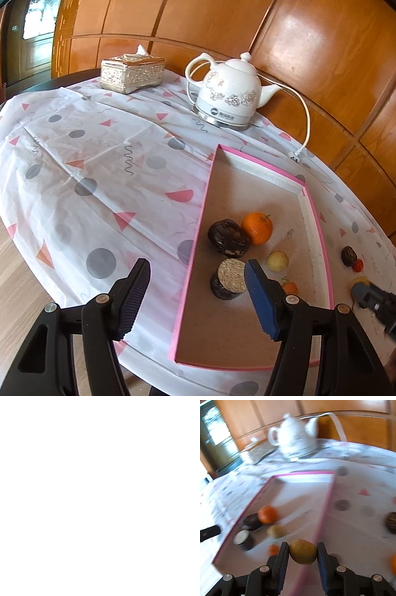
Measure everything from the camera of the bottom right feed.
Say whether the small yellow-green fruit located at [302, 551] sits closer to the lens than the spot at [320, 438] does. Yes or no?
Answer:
yes
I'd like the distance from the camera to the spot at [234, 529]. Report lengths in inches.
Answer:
9.8
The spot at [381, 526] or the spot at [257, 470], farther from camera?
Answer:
spot at [257, 470]
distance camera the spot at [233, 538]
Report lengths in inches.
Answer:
9.5
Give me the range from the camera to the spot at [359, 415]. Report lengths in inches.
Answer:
12.6
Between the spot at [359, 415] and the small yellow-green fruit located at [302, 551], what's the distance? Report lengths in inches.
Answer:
18.0
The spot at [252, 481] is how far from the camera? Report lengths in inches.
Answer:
17.9
